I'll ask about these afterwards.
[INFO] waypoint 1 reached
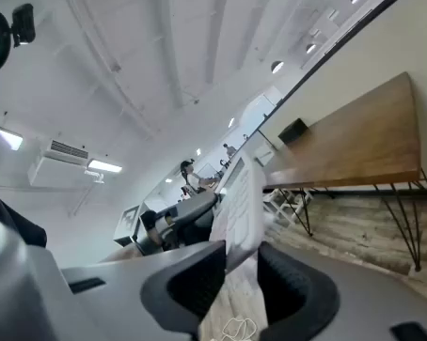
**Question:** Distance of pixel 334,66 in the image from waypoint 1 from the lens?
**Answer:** approximately 0.44 metres

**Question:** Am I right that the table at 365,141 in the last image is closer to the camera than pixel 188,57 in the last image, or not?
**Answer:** yes

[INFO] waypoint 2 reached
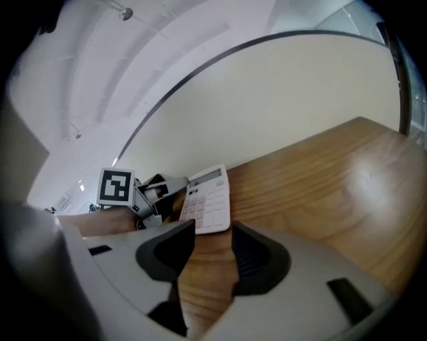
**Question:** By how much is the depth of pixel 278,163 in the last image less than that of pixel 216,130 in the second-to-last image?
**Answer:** 4.97 metres

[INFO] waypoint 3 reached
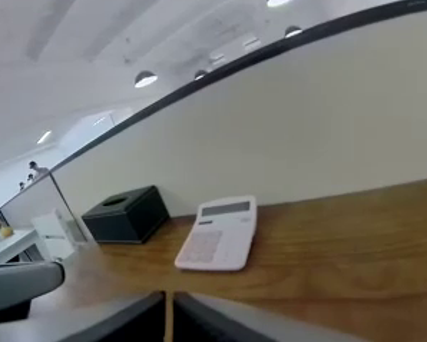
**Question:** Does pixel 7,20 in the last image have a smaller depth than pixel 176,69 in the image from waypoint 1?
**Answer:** yes

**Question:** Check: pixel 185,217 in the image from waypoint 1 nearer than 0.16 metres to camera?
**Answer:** no

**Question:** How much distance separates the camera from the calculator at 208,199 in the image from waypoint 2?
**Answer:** approximately 0.20 metres

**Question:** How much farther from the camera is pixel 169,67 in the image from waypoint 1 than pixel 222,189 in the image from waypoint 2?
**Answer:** 2.77 metres

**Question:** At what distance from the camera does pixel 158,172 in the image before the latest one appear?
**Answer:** approximately 0.36 metres

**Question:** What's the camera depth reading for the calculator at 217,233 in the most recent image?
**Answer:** approximately 0.36 metres

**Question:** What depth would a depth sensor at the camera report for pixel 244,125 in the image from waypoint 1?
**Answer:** approximately 5.41 metres

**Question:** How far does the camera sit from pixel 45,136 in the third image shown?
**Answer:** approximately 3.67 metres

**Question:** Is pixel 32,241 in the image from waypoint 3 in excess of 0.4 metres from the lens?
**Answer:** yes

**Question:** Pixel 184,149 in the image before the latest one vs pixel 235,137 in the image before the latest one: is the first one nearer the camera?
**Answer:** no

